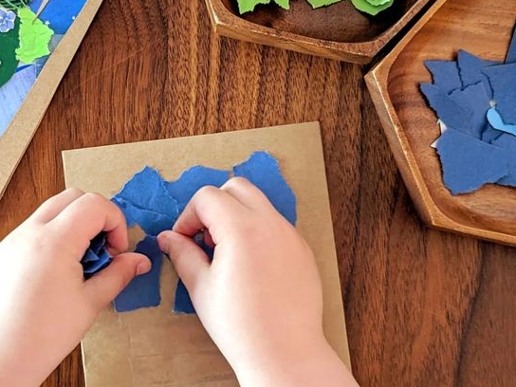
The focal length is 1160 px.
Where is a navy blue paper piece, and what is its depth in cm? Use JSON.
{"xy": [469, 161], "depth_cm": 55.2}
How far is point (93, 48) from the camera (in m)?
0.57
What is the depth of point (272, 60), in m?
0.57
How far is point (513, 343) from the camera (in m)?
0.56
